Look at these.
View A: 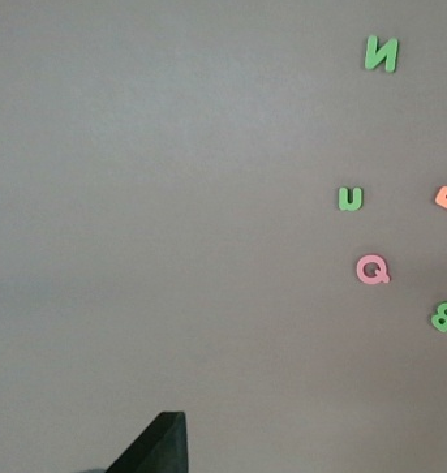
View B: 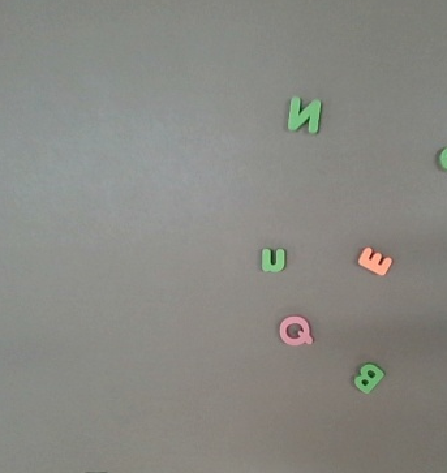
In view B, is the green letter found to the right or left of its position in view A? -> Left.
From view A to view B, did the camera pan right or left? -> Right.
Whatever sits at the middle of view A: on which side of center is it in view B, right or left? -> Left.
